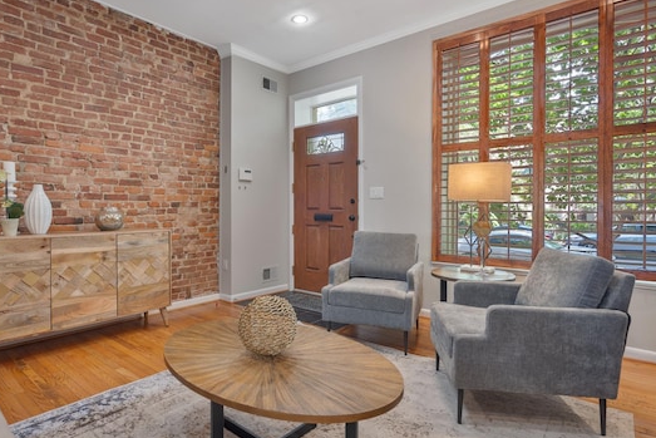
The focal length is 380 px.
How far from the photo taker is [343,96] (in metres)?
4.50

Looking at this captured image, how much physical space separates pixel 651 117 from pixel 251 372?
3087 mm

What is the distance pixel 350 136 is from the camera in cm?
425

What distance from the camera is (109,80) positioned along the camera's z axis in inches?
134

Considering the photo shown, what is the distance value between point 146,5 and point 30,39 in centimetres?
97

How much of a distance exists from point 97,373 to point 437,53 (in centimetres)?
380

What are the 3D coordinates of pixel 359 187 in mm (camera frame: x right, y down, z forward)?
(348, -351, 4168)

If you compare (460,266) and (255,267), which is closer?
(460,266)

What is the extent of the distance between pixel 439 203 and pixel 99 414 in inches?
118

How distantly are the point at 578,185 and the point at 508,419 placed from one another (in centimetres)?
190

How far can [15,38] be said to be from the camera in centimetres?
285

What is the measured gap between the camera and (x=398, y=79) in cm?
384

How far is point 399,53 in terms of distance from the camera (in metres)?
3.84

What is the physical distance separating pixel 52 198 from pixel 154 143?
1.05 meters

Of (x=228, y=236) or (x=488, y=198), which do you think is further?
(x=228, y=236)

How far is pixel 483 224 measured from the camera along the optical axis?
290 cm

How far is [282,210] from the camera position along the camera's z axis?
483cm

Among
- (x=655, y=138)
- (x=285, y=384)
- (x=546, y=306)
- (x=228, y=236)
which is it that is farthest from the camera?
(x=228, y=236)

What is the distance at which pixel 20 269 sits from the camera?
2.54m

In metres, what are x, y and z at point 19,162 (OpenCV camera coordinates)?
(-2.39, -0.44, 2.89)

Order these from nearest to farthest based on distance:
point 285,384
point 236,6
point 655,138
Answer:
point 285,384 → point 655,138 → point 236,6

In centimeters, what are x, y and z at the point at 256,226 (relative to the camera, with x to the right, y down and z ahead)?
(-86, 9, 452)
